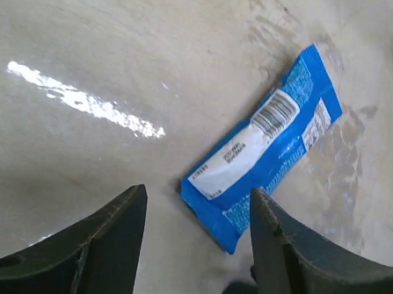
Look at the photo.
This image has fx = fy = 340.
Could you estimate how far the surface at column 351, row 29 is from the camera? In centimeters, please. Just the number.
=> 28.8
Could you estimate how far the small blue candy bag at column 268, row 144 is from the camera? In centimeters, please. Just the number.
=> 21.3
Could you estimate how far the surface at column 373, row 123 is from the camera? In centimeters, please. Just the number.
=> 32.6
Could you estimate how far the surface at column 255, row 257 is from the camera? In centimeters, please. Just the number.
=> 12.7
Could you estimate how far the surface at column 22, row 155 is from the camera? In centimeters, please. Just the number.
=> 15.3
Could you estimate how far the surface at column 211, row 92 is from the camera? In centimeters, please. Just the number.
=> 20.8
